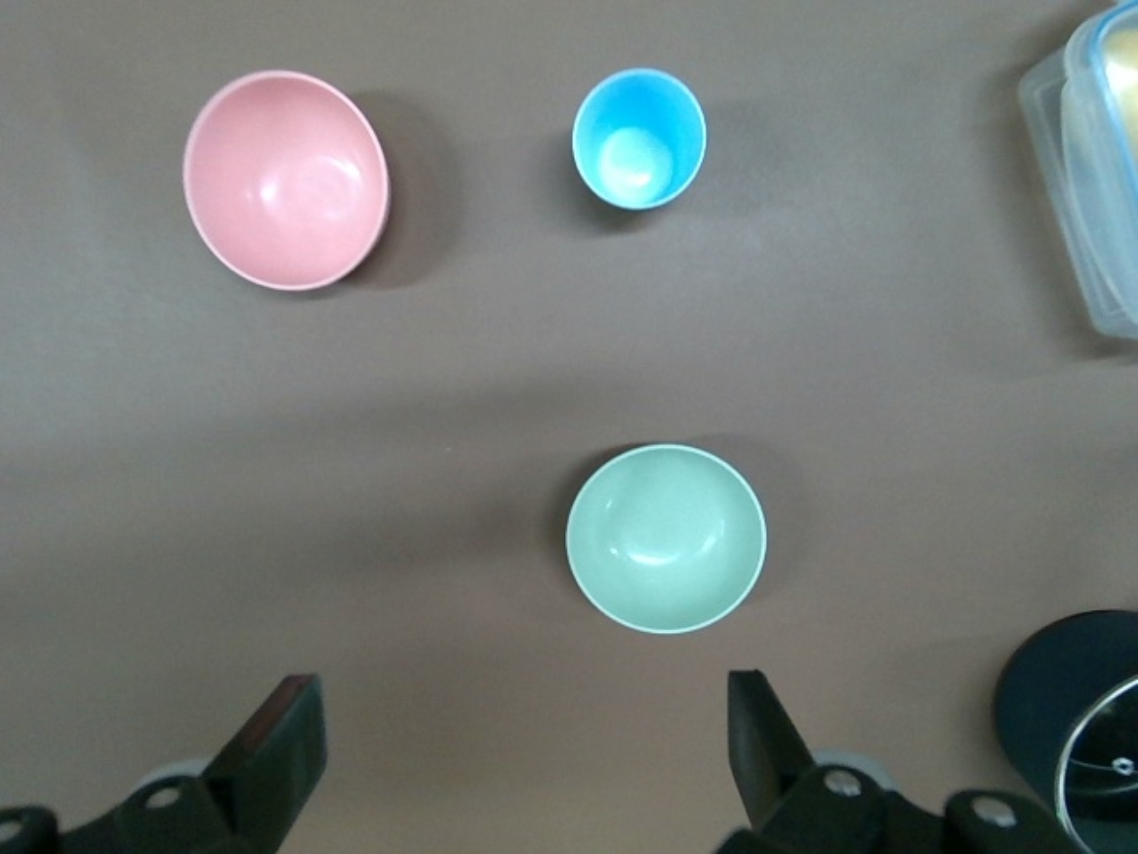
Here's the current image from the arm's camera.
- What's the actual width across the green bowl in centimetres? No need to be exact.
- 14 centimetres.
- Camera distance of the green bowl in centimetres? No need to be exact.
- 52 centimetres.
